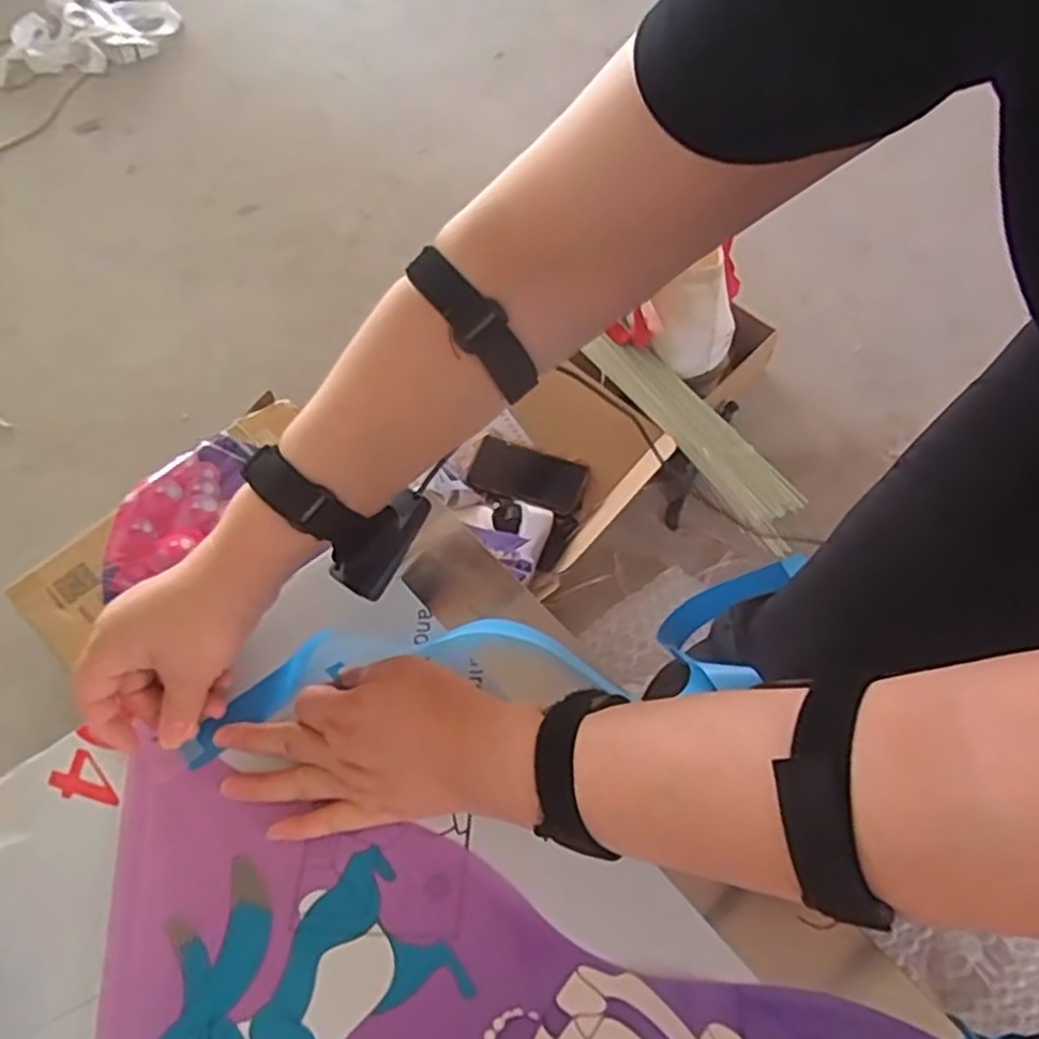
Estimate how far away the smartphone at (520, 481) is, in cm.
101.3
